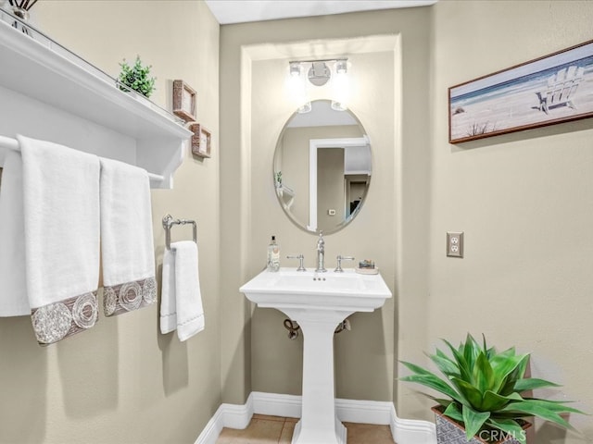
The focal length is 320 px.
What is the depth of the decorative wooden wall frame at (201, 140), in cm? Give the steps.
Edges: (199, 123), (202, 158)
Physical size ~ 18.2 cm
Size in pixels = sqrt((202 - 199)**2 + (158 - 123)**2) = 35 px
Distance from the camera = focal length * physical size / size in pixels = 320 * 18.2 / 35 = 166.4 cm
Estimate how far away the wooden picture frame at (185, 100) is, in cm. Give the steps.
Edges: (184, 81), (184, 120)
Physical size ~ 17.5 cm
Size in pixels = 120 - 81 = 39 px
Distance from the camera = focal length * physical size / size in pixels = 320 * 17.5 / 39 = 143.6 cm
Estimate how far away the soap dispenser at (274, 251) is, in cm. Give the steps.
Edges: (273, 235), (273, 271)
Physical size ~ 22.7 cm
Size in pixels = 271 - 235 = 36 px
Distance from the camera = focal length * physical size / size in pixels = 320 * 22.7 / 36 = 201.8 cm
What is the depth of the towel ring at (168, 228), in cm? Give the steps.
Edges: (163, 228), (197, 228)
Physical size ~ 14.6 cm
Size in pixels = 197 - 163 = 34 px
Distance from the camera = focal length * physical size / size in pixels = 320 * 14.6 / 34 = 137.4 cm
